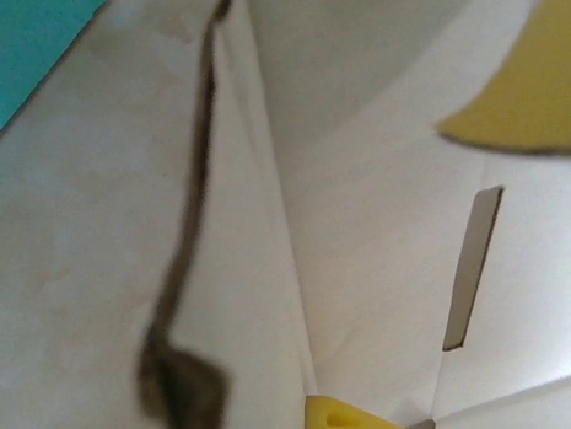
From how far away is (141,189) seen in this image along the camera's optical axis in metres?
0.16

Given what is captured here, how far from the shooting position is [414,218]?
0.511 feet

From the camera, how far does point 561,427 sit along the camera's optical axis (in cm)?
13.6

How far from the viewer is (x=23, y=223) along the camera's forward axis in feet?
0.52

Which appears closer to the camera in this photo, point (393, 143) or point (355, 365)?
point (355, 365)

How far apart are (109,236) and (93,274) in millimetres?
13

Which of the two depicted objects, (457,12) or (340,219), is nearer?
(340,219)

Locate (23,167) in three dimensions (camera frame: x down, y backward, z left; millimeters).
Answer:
(-15, -163, 87)

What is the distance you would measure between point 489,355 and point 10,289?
15.0 centimetres

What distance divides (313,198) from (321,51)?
0.178 ft

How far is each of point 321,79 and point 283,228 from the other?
0.06 metres

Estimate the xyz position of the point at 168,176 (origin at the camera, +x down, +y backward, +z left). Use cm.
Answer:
(-1.2, -16.2, 3.8)

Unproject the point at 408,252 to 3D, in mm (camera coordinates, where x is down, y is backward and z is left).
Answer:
(12, -152, -39)

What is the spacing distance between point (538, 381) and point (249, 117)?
12.4 centimetres

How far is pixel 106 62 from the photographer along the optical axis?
0.567ft

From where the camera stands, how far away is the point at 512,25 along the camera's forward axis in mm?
177

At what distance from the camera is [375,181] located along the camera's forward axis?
160mm

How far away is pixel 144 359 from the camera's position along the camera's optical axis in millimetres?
147

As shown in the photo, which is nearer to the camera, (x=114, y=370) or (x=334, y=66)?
(x=114, y=370)

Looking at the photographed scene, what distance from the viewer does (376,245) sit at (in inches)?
6.03

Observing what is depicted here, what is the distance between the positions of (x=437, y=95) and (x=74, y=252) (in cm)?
13.2
